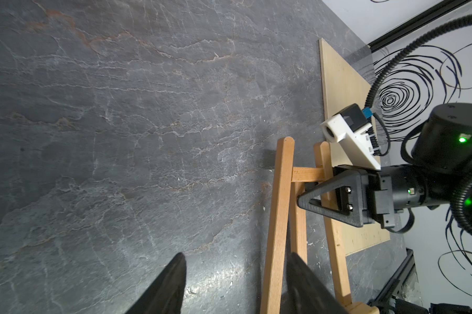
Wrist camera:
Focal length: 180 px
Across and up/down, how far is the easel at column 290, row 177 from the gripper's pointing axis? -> 2.7 inches right and 1.3 inches down
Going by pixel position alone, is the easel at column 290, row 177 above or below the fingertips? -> above
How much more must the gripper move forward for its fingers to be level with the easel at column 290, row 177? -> 5.0 inches
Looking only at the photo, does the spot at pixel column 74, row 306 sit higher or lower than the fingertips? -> lower
